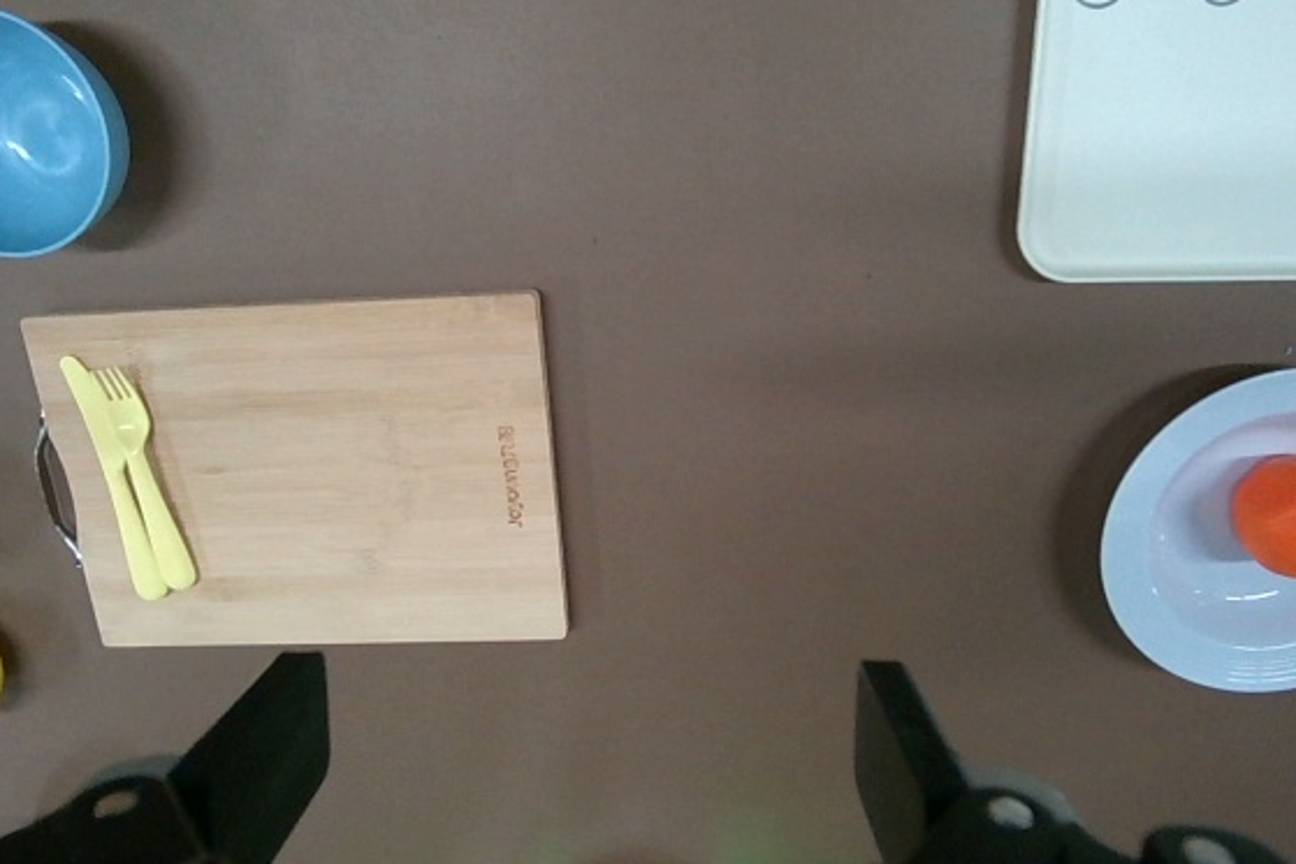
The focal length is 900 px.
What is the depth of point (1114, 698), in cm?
62.2
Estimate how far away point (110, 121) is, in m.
0.495
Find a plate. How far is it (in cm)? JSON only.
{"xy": [1222, 621], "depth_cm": 58.3}
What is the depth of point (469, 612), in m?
0.609
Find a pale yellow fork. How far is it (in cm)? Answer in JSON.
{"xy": [128, 413], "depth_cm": 57.1}
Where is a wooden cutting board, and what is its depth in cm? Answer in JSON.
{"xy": [355, 459], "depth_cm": 58.0}
